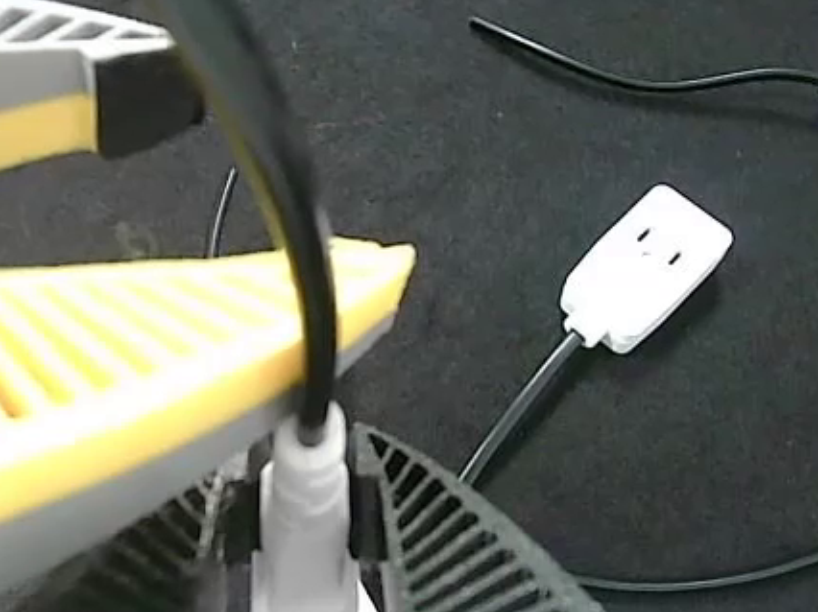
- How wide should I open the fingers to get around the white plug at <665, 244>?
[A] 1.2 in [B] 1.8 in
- A
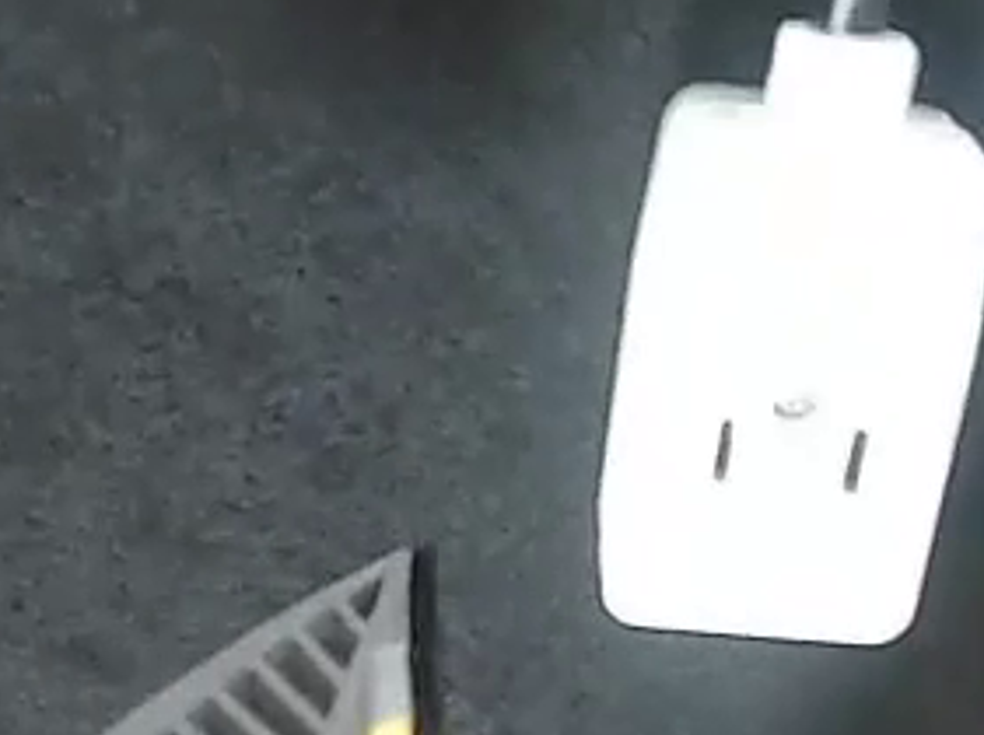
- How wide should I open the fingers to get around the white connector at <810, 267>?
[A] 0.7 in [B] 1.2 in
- B
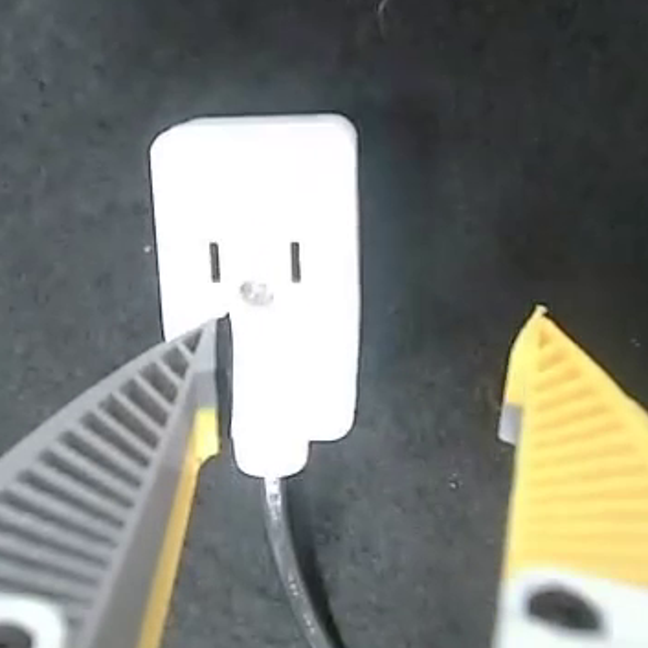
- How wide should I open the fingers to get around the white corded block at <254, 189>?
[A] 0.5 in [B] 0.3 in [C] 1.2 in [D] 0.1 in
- C
